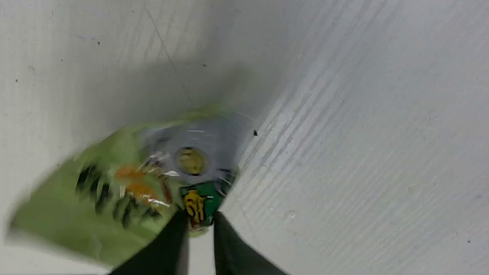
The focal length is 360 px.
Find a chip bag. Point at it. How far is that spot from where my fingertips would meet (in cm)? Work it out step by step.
Where the fingertips would meet: at (199, 214), depth ≈ 14.9 cm
Chip bag: at (107, 202), depth ≈ 13.8 cm
Forward = object depth - fingertip depth = 13.8 - 14.9 = -1.1 cm
Right of the fingertips ≈ -3.5 cm
Down from the fingertips ≈ -0.6 cm
Distance = √(forward² + right² + down²) = √((-1.1)² + (-3.5)² + (-0.6)²) = 3.7 cm
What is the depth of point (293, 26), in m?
0.117
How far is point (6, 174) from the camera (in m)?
0.176
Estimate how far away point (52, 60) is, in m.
0.134
